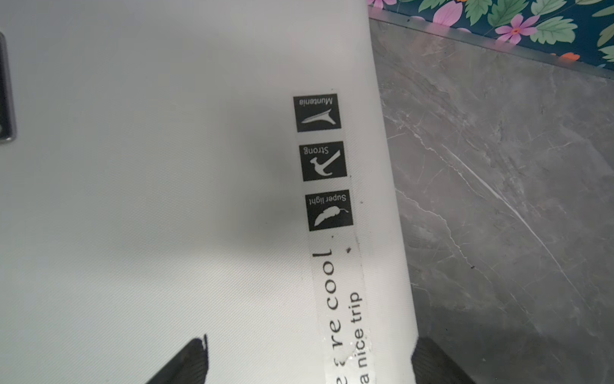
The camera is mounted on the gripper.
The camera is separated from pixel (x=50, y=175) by 0.14 m.
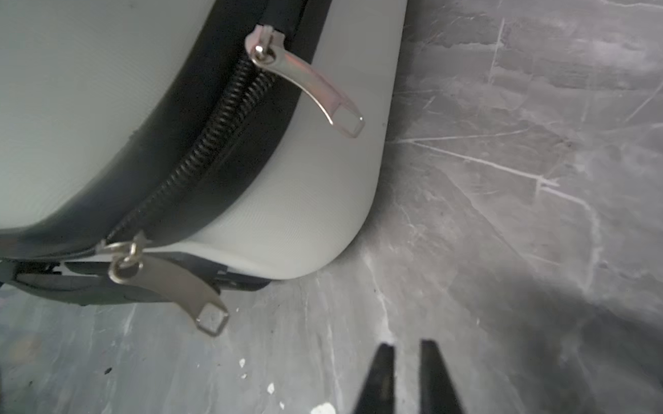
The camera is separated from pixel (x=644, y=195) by 0.11 m.
